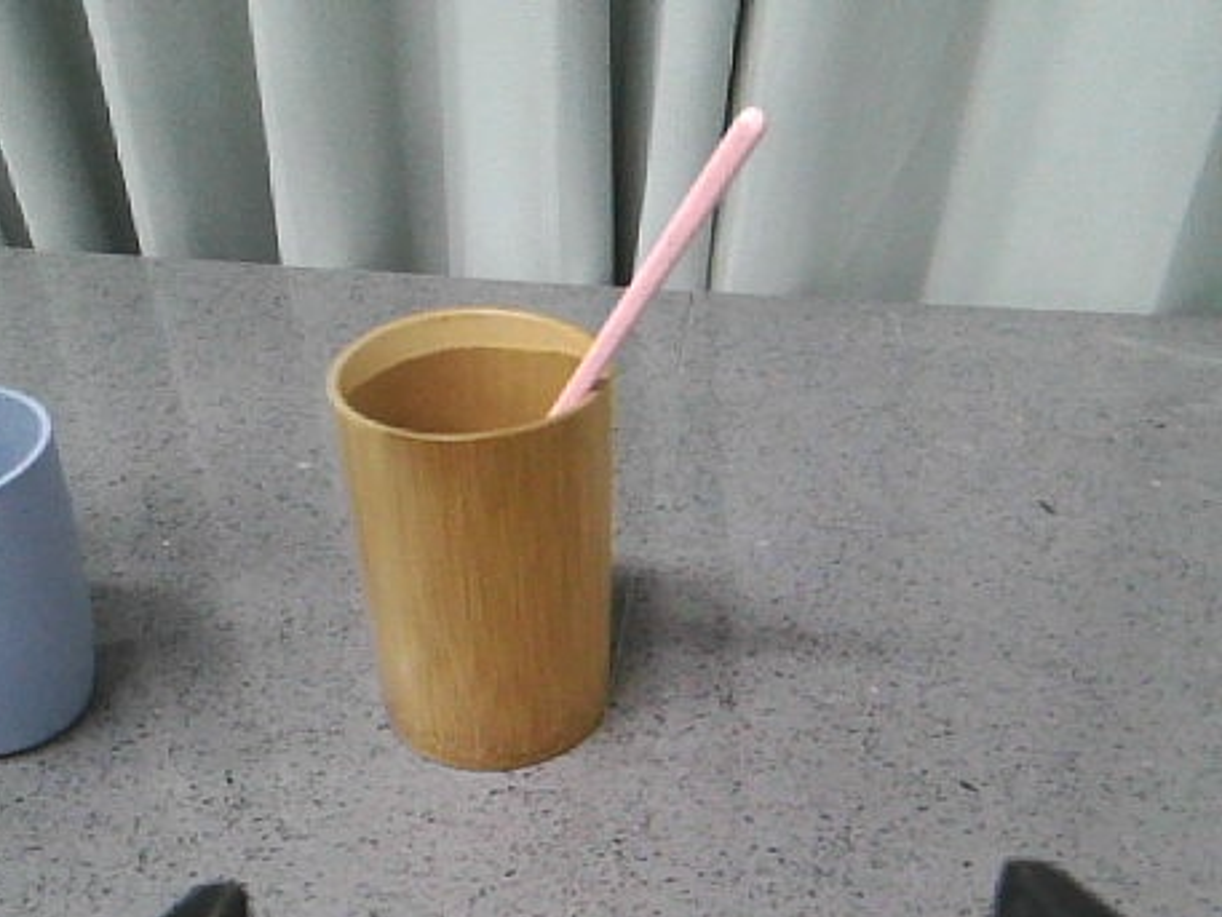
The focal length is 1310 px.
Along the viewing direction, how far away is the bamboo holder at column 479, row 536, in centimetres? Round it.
37 centimetres
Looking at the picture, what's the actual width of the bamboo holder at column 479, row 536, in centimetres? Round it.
8 centimetres
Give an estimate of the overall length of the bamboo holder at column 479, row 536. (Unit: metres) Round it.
0.15 metres
